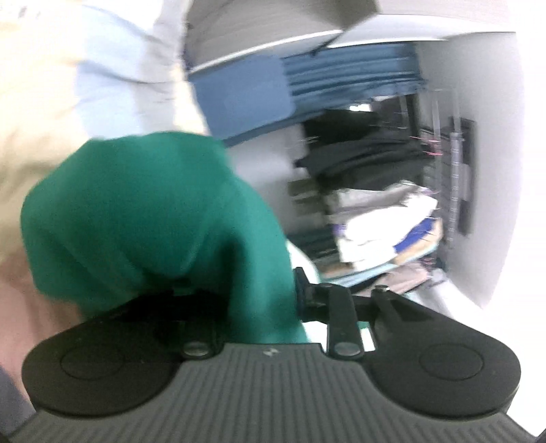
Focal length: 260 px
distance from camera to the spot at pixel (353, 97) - 2.24 m
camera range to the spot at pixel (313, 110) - 2.30 m
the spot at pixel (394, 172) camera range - 1.37 m
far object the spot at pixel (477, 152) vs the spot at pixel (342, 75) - The spot at pixel (342, 75)
